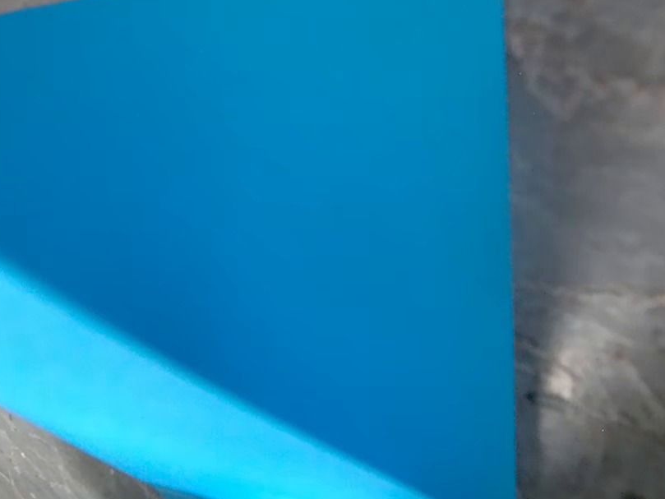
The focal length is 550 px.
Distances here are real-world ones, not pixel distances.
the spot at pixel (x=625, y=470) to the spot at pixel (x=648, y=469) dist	0.3cm
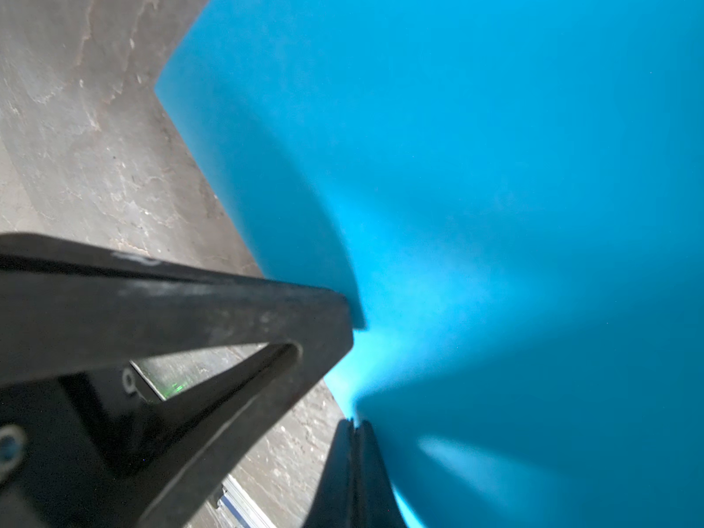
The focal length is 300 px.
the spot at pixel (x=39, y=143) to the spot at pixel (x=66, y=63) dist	13.0cm
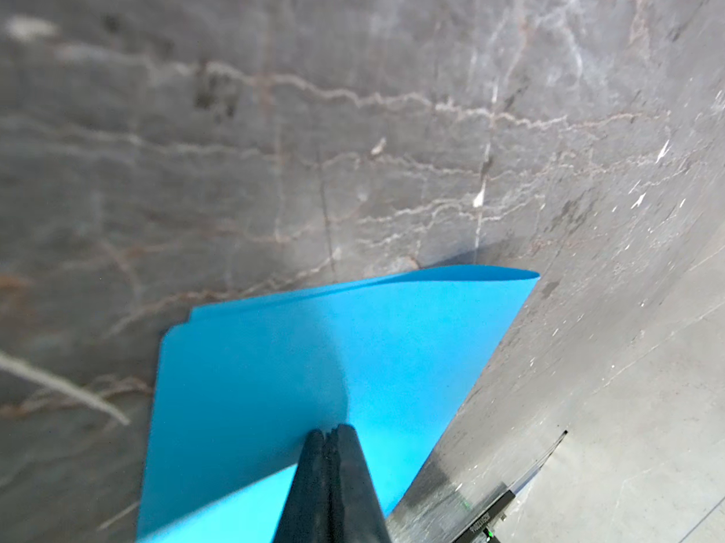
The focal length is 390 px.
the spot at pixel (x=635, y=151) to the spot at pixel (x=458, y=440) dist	14.3cm
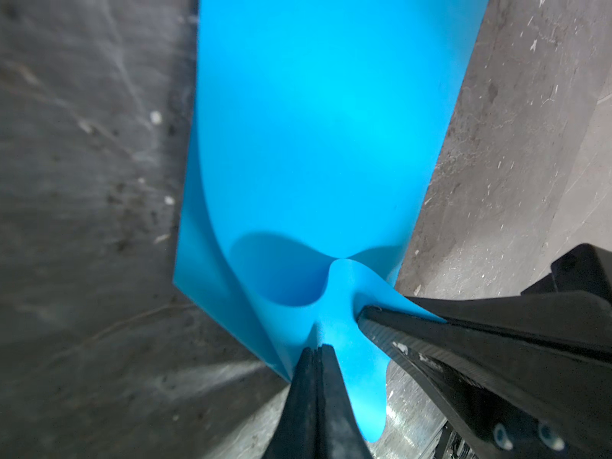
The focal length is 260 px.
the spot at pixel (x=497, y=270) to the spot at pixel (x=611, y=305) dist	22.8cm
